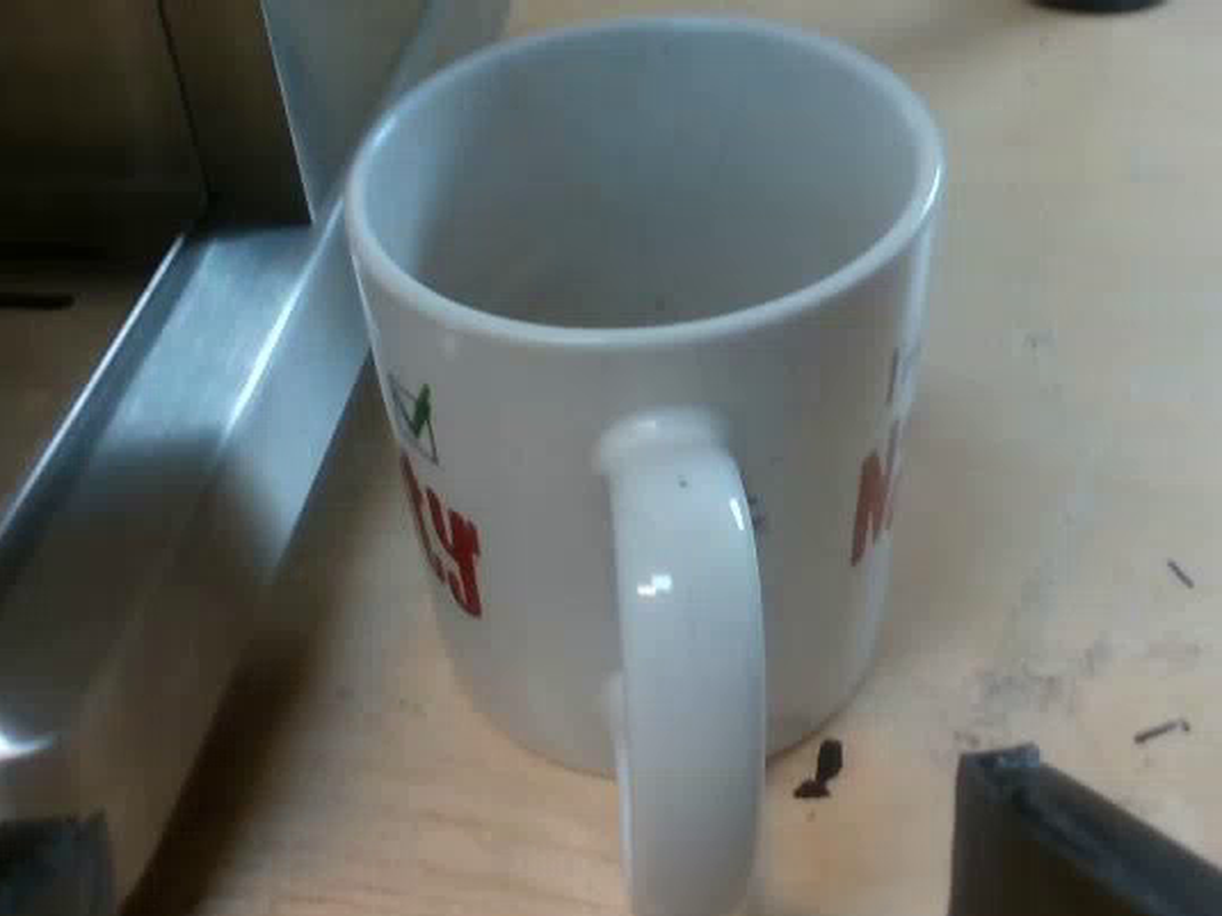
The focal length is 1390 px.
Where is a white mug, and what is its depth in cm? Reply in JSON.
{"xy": [640, 238], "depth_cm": 24.1}
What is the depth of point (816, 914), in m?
0.218
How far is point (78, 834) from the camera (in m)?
0.108
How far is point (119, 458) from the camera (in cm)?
22.5
